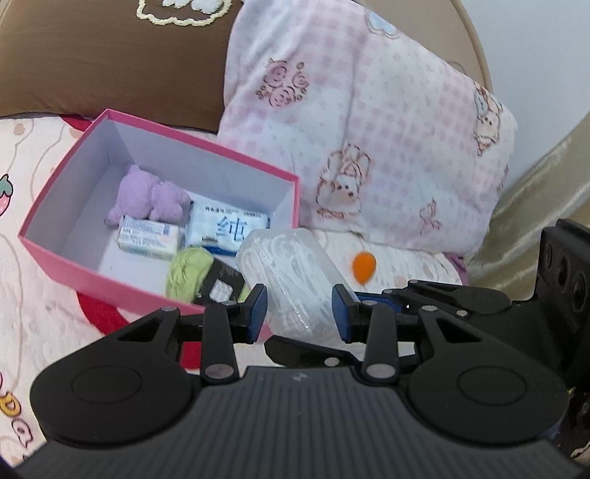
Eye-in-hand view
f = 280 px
Using depth, how far is the brown pillow at pixel (110, 55) from the small white packet at pixel (147, 235) (centimetres)? Leave out the unit.
Answer:
27.8
60 cm: is the small white packet at pixel (147, 235) farther than that from the camera?
Answer:
nope
For this image, determine the depth of the purple plush toy at pixel (147, 199). I need it in centimetres. Leave out the unit.
Answer:
28.7
In this picture, how far from the camera is the pink checked pillow at pixel (368, 129) (centimetres)? Leave out the unit.
Answer:
37.2
Tell me the distance from the viewpoint to the blue-and-white tissue pack at pixel (225, 228). I need it in centimetres. Leave out the unit.
Answer:
33.3
What's the depth to the orange egg-shaped sponge at pixel (363, 265) (centimetres)? Leave out the unit.
Answer:
40.3
